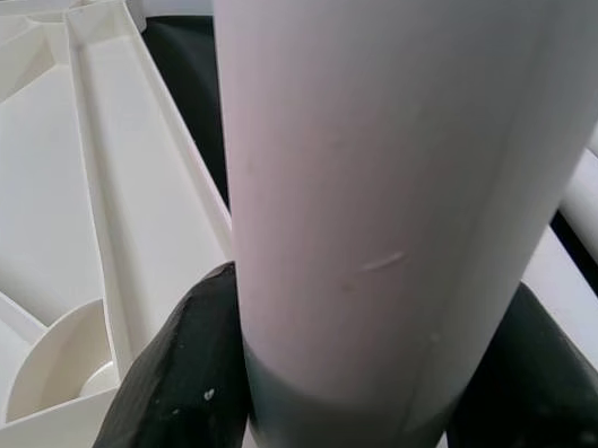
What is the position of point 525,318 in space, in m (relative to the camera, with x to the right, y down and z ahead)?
(0.031, 0.013, 0.062)

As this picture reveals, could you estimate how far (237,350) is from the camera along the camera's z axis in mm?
63

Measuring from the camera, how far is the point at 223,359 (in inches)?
2.37

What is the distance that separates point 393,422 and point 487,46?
0.151ft

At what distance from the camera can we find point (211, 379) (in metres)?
0.058

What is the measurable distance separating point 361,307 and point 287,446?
30 mm

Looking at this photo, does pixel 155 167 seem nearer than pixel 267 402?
No

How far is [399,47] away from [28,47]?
37.9 cm

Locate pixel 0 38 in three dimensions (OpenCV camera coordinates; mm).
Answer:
(-234, -145, 360)

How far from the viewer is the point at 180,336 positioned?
6.2 cm

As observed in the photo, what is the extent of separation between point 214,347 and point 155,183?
0.508ft

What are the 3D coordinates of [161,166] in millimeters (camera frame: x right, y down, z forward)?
(-64, -27, 214)

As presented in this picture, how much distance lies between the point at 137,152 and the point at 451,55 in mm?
206

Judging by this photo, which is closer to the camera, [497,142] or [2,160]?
[497,142]

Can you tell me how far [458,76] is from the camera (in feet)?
0.143

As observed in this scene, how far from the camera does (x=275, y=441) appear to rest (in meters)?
0.068

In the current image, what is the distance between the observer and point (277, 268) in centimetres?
5.2

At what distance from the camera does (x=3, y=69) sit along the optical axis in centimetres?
32.2

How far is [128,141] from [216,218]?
0.297 ft

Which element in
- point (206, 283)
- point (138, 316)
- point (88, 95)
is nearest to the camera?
point (206, 283)

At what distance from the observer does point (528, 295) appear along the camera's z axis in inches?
2.58

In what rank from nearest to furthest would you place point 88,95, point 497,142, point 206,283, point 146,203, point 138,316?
point 497,142, point 206,283, point 138,316, point 146,203, point 88,95
